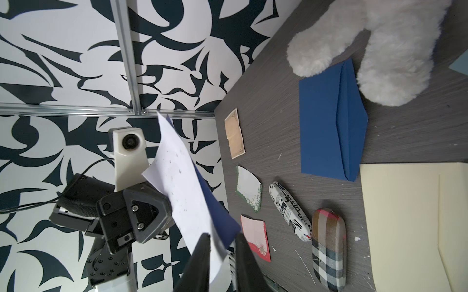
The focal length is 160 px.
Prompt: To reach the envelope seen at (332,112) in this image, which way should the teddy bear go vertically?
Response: down

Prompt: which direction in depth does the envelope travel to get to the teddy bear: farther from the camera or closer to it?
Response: closer

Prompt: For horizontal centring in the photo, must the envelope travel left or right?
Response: left

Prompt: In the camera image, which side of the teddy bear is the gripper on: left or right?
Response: left

